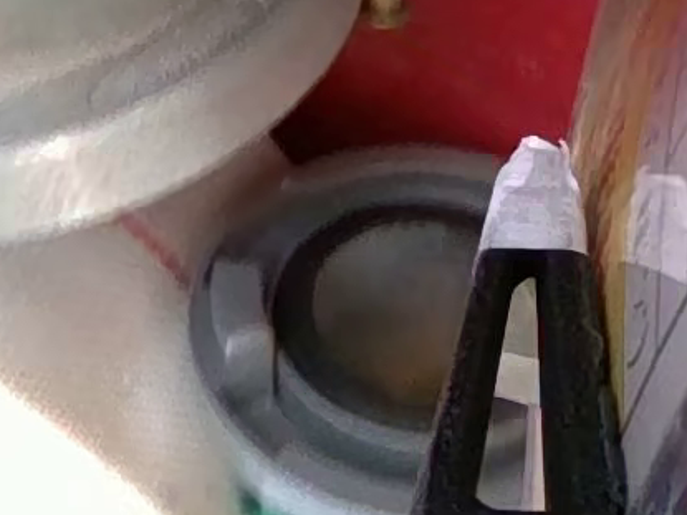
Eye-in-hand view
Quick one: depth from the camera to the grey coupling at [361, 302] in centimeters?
25
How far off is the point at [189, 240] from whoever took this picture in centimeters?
25
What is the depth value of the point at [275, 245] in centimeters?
25
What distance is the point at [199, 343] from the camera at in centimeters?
24
